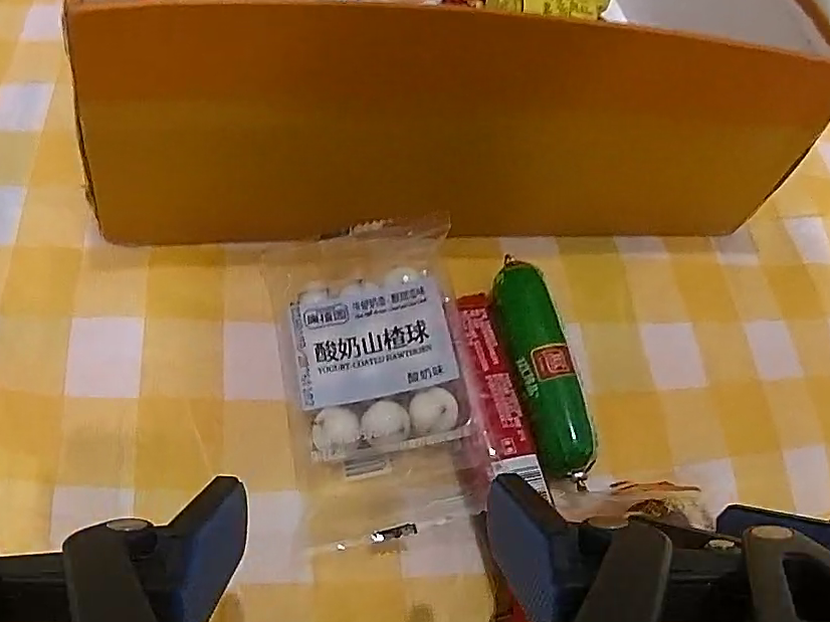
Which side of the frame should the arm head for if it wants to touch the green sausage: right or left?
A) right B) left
A)
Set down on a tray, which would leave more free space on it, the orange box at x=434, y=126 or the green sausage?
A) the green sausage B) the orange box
A)
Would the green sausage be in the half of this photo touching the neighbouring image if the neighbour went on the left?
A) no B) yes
A)
